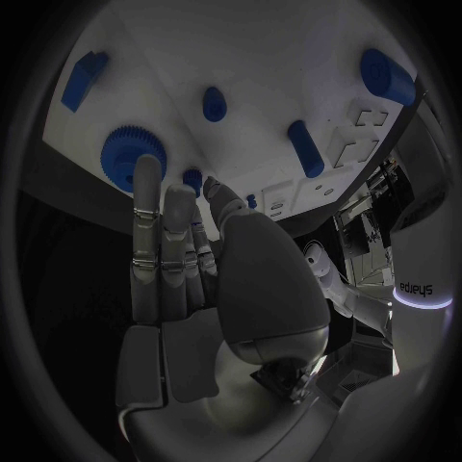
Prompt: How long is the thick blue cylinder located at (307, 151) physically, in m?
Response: Approximately 0.041 meters

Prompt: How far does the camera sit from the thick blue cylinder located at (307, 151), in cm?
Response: Approximately 8.1 centimeters

